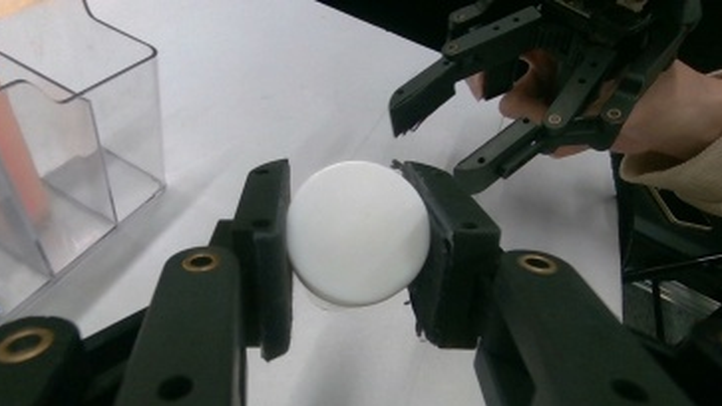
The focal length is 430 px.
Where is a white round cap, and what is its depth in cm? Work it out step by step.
Position in the image: (359, 227)
Endpoints: (358, 162), (358, 305)
Size in pixels = 305 - 162 = 143 px
Real size: about 3.2 cm
Distance = focal length * real size / size in pixels = 430 * 3.2 / 143 = 9.6 cm
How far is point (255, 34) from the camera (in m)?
0.401
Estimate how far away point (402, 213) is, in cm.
9.6
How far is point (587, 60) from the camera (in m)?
0.196
